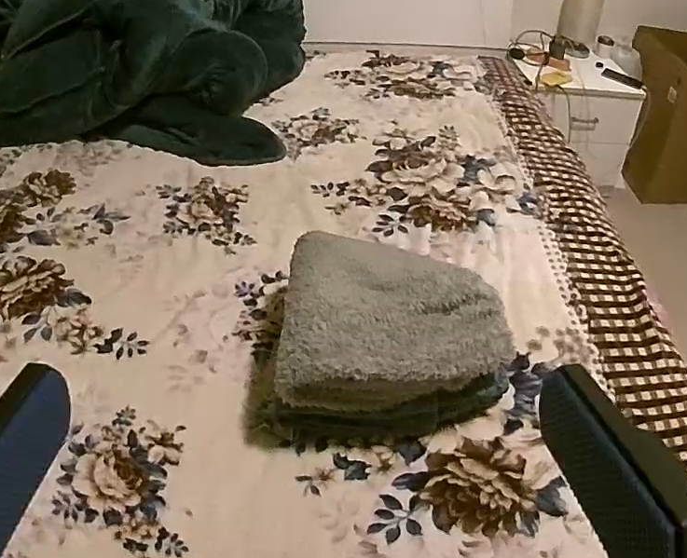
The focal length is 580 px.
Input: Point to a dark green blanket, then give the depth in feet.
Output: x=130, y=52, 4 ft
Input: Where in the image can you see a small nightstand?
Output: x=586, y=108
